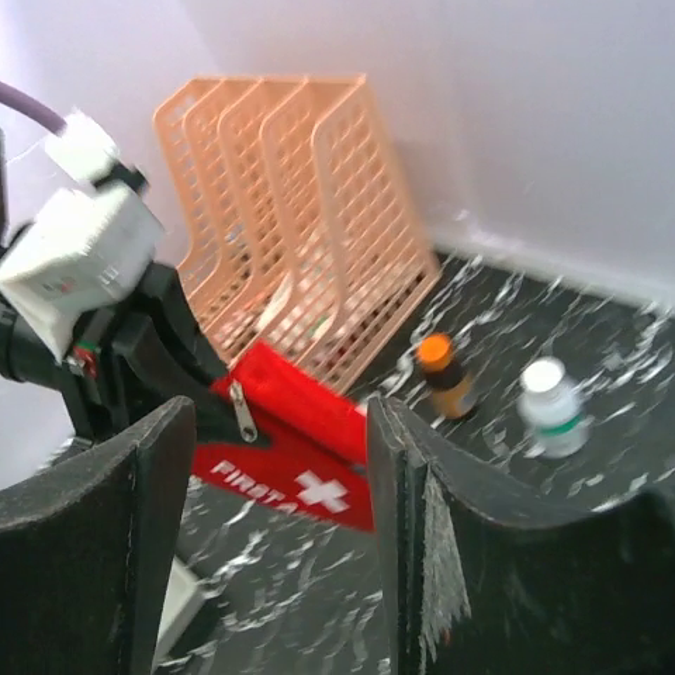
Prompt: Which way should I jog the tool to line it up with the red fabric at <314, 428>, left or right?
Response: Easy: right.

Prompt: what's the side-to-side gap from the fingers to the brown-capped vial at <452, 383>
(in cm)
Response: It's 14.4 cm to the right.

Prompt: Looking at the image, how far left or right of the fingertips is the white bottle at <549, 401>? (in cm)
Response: From here, 20.4 cm to the right.

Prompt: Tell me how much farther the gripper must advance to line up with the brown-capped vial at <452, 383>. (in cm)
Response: Looks like 21.6 cm.

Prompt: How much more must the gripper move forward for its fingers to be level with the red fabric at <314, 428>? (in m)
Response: 0.071 m in the pointing direction.

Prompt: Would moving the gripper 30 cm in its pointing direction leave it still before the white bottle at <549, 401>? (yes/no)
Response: No.

